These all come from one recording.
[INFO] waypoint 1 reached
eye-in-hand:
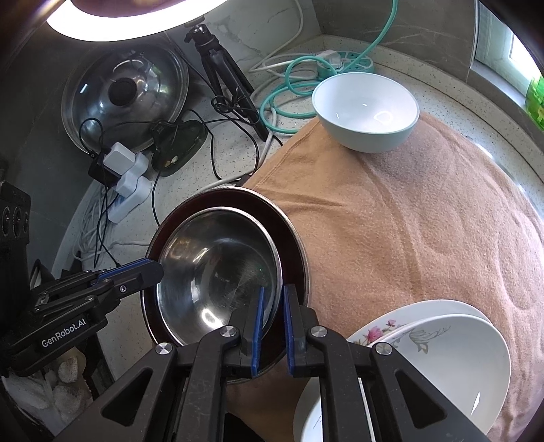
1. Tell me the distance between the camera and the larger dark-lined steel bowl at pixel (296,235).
13 cm.
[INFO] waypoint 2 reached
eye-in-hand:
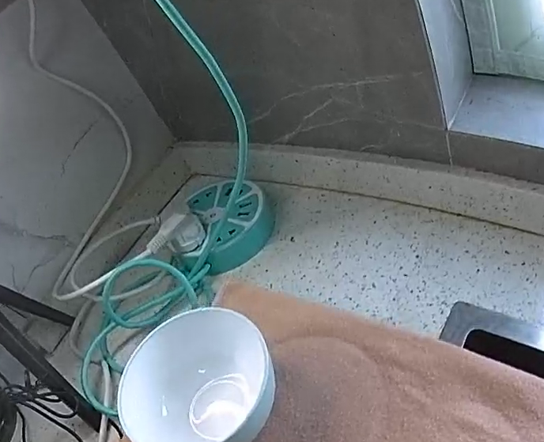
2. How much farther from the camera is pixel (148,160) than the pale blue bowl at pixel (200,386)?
28 cm.
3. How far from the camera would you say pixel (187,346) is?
33 cm.
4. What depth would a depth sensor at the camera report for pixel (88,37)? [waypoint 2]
51 cm.
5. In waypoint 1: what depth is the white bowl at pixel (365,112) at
19 cm.
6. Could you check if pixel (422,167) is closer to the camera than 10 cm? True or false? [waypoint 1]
False.
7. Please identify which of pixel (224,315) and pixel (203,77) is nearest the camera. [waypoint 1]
Pixel (224,315).
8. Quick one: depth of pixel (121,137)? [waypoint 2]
57 cm.
